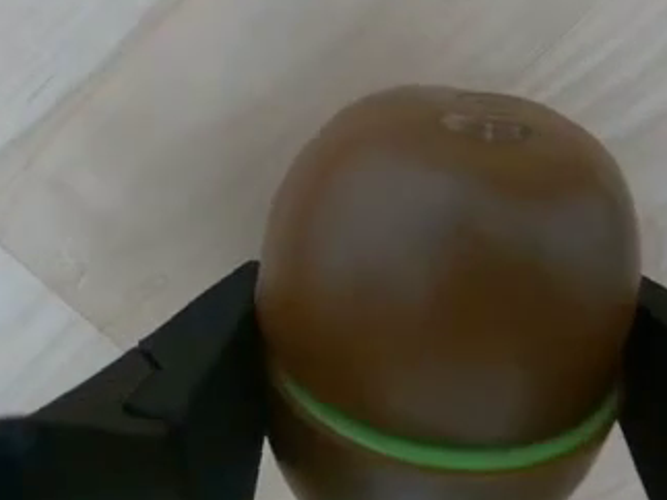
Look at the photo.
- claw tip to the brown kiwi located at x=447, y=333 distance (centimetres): 3.4
